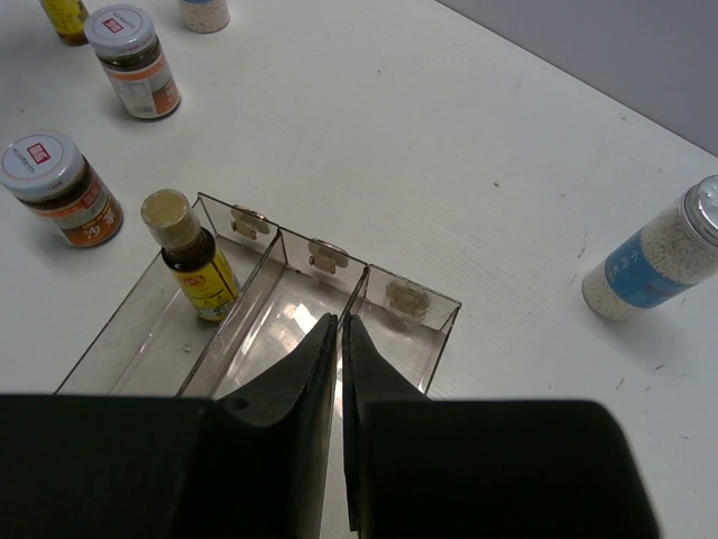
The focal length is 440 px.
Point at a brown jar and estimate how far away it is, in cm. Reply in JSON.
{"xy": [120, 34], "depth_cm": 40.7}
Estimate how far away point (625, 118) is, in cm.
53.1
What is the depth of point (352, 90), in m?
0.524
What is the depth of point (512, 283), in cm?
42.5
